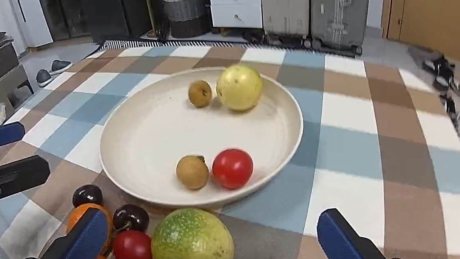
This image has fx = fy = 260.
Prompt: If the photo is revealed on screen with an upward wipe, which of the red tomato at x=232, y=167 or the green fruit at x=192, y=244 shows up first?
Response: the green fruit

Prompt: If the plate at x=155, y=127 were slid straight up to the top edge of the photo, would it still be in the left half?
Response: yes

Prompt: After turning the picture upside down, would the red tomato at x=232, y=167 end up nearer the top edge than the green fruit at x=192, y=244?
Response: no

